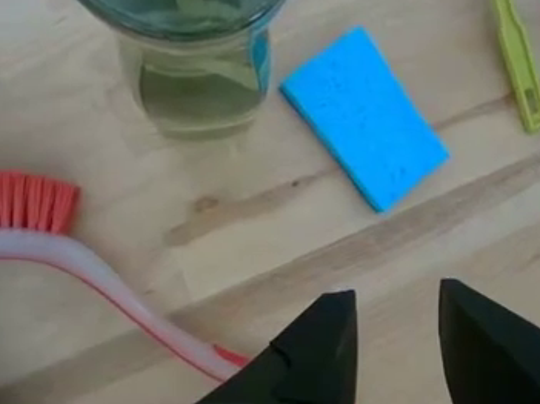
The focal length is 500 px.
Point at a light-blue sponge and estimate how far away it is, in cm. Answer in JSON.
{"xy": [343, 89], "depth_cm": 30.6}
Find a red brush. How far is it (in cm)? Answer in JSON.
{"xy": [5, 208], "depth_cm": 25.5}
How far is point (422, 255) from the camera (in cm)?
33.9
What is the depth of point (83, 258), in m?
0.271
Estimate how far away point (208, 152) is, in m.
0.302
